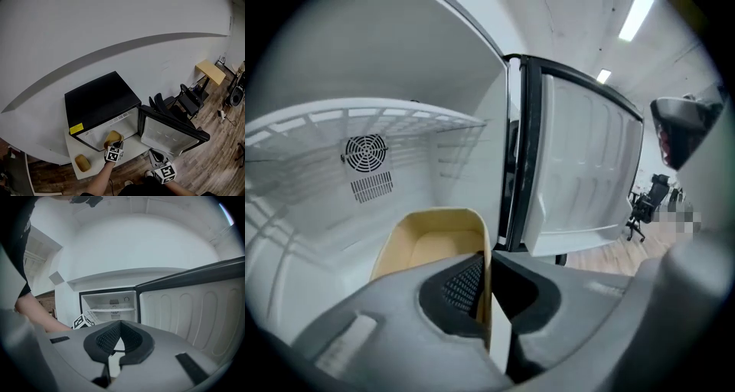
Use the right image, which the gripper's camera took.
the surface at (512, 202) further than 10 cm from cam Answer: yes
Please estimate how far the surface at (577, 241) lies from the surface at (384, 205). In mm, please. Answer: Straight line: 504 mm.
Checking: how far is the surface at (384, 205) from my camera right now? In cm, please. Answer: About 21.4 cm from the camera.
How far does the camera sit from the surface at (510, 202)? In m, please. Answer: Its depth is about 0.256 m.
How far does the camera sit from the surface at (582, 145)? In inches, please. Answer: The depth is 7.9 in.
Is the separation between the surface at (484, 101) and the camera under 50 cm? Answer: yes
